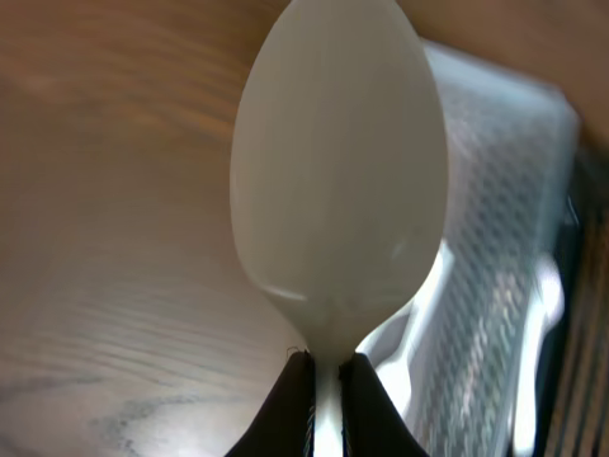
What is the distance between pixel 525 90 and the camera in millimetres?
268

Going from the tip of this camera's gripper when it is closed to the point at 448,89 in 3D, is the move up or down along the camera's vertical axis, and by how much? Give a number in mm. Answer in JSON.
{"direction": "up", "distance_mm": 133}

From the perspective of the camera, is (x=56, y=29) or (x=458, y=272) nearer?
(x=56, y=29)

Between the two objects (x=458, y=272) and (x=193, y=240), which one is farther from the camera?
(x=458, y=272)

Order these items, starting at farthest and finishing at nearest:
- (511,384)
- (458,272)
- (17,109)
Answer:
(458,272)
(17,109)
(511,384)

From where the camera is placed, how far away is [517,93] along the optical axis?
272 millimetres

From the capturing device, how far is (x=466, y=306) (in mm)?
317

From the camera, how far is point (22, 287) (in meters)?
0.284

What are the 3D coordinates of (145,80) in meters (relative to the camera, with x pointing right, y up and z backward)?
(-0.113, 0.106, -0.299)

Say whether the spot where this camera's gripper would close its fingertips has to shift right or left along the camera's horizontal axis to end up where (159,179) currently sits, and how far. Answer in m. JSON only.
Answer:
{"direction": "left", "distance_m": 0.108}

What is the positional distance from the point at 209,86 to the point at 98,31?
8.2 cm

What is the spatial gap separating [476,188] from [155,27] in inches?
10.86

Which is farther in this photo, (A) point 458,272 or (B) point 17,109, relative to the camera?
(A) point 458,272

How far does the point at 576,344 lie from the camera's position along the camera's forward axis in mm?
342

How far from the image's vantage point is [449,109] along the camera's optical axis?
0.321 metres

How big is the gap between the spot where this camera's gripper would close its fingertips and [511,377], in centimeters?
21.9

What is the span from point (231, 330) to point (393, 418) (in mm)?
264

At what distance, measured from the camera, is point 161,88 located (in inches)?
11.86

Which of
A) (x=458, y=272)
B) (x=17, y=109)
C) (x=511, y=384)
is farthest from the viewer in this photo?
(x=458, y=272)

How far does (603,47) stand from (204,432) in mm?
494

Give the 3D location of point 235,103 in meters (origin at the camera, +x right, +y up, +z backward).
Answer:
(-0.052, 0.094, -0.312)

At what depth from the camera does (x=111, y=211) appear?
0.295 m

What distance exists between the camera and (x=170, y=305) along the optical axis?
0.304 metres

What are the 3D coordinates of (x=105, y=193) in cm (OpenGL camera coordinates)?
(-13.9, 2.4, -29.4)

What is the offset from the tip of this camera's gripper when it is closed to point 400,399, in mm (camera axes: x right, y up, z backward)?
(77, -109, -247)

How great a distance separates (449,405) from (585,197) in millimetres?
219

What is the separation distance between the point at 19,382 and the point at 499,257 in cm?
34.4
